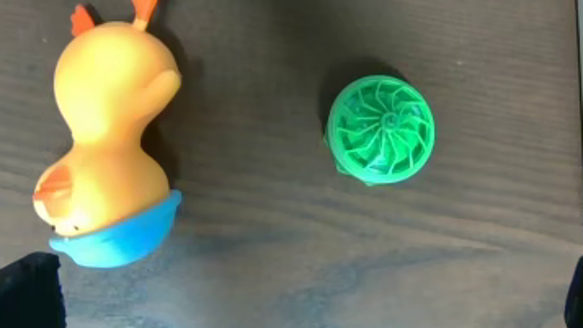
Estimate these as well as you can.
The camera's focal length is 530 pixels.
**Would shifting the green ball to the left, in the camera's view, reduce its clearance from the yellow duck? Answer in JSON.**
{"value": "yes"}

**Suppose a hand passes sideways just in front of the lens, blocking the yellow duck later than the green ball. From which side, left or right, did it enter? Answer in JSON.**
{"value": "right"}

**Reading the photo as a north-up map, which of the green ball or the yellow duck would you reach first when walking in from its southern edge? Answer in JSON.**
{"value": "the yellow duck"}

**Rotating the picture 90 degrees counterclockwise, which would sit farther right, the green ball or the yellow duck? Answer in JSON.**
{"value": "the yellow duck"}

